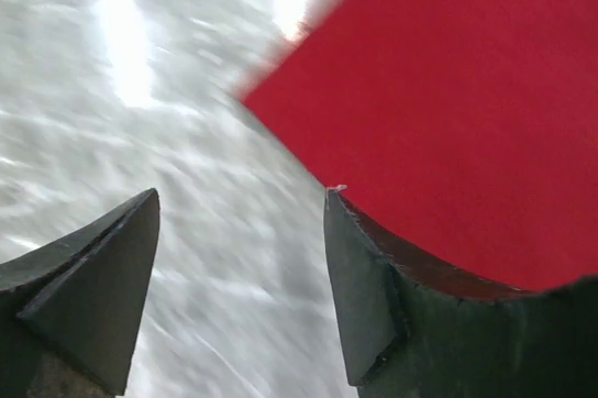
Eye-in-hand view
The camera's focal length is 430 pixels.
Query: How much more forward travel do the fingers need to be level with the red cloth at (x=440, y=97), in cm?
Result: 10.4
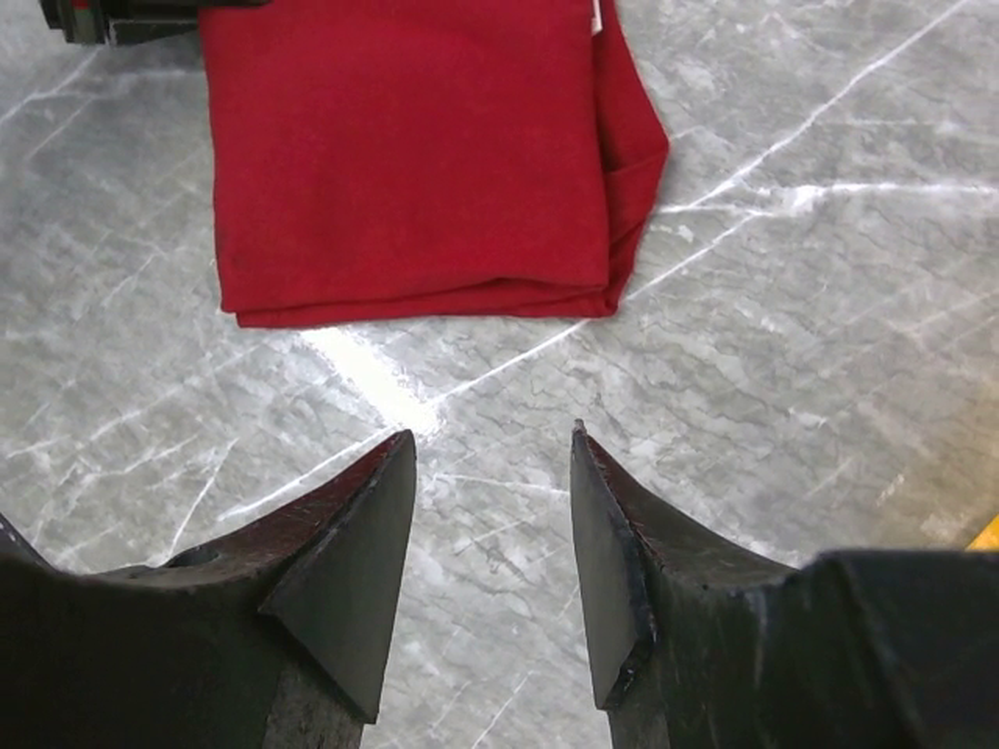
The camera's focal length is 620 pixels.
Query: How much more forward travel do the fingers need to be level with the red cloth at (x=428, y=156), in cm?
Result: 18.7
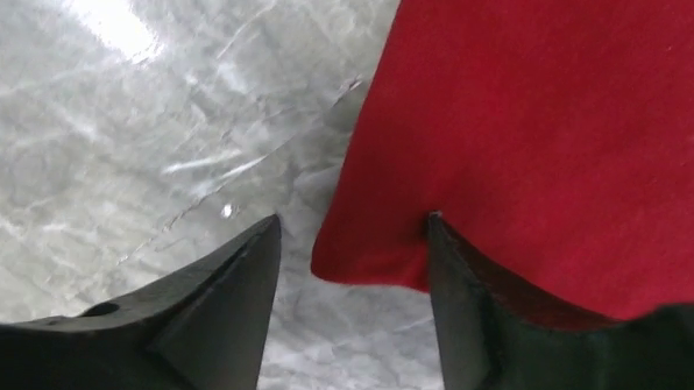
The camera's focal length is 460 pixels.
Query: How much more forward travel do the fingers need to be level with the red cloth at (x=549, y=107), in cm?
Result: 2.3
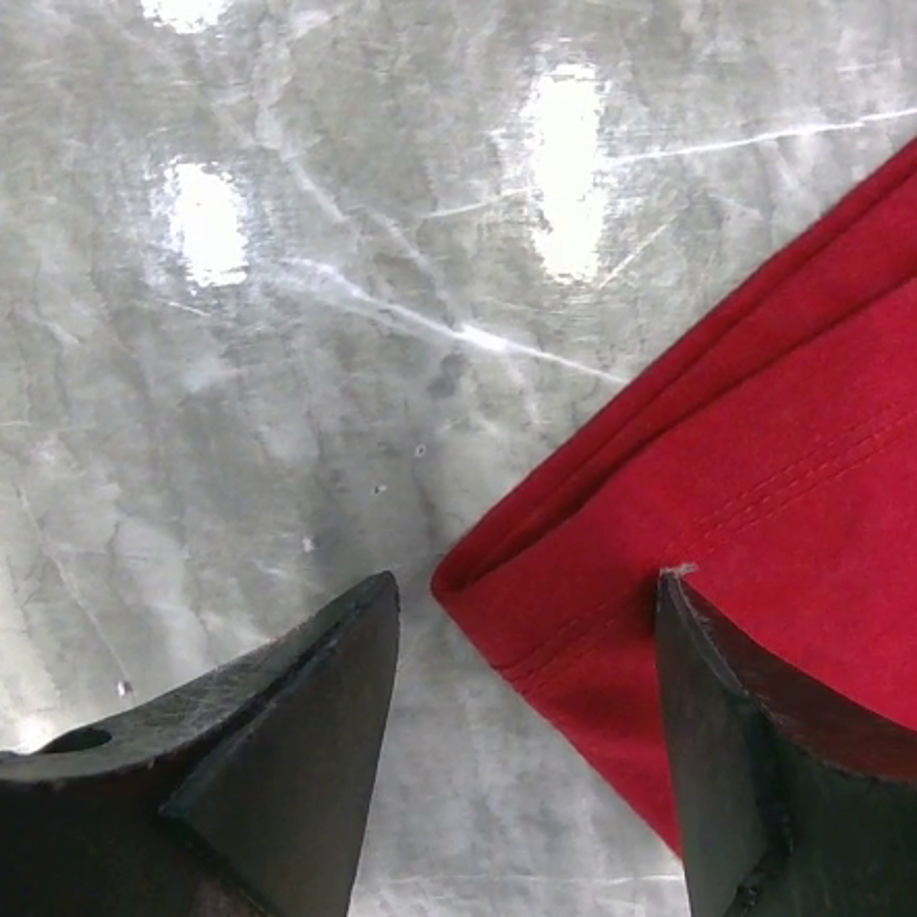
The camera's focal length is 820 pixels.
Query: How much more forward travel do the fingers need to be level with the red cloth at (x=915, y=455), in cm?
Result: 2.5
